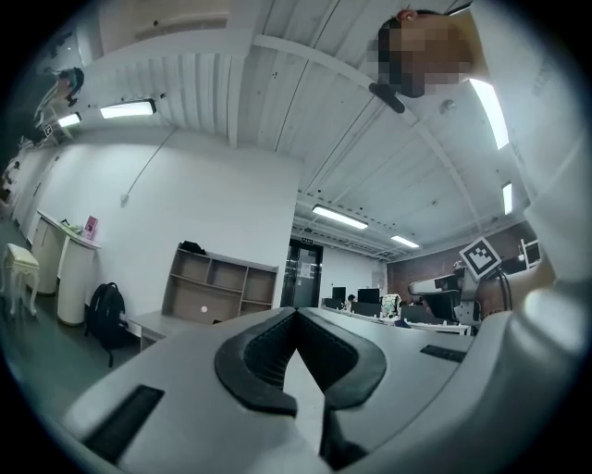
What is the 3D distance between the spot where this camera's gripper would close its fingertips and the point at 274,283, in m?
1.140

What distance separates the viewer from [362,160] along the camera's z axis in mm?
1744

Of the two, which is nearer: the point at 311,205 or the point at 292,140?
the point at 292,140

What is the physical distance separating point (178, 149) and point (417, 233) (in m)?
5.579

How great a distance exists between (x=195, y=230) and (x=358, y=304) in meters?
3.075

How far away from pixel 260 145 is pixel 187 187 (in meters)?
1.135

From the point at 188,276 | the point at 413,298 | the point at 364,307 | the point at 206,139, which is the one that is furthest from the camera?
the point at 413,298

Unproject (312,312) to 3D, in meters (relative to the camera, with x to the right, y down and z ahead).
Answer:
(0.013, 0.058, 0.097)

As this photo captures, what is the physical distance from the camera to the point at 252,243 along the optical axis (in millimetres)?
1315

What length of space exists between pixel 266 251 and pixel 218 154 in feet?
4.522

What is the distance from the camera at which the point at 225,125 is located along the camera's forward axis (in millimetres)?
1461

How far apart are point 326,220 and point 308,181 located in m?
1.321

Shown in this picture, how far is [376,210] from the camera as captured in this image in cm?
276.5

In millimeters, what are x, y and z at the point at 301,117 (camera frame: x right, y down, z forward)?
(63, -1393, 1324)

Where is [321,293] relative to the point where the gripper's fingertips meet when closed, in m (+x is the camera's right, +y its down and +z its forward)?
(0.800, 1.728, 4.024)

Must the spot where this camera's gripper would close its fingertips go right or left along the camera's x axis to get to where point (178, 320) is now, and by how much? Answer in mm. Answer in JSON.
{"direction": "left", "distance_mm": 904}

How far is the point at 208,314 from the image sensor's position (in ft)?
3.220

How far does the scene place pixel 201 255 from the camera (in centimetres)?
100.6

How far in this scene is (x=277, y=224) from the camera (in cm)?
146.9

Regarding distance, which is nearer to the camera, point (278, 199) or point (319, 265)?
point (278, 199)

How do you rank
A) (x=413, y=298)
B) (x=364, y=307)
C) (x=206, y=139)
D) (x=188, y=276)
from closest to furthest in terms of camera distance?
(x=188, y=276)
(x=206, y=139)
(x=364, y=307)
(x=413, y=298)

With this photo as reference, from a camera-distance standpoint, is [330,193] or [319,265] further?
[319,265]

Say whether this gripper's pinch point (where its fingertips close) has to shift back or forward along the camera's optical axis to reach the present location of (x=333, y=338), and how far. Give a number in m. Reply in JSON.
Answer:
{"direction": "back", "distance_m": 0.047}

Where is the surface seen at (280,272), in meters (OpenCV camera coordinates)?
(-0.146, 0.356, 1.327)

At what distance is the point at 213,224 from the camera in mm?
1228

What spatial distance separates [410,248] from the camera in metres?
4.137

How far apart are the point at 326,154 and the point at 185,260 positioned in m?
2.109
